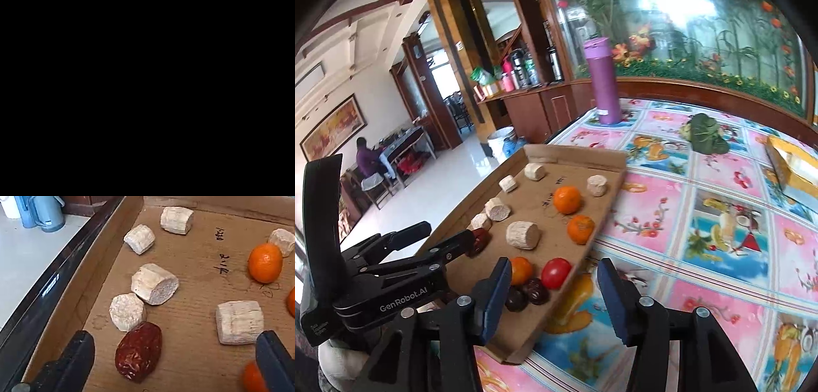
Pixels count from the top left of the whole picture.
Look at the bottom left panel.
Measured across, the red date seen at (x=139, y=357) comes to 2.9 cm.
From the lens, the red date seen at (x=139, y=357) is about 16.2 cm away.
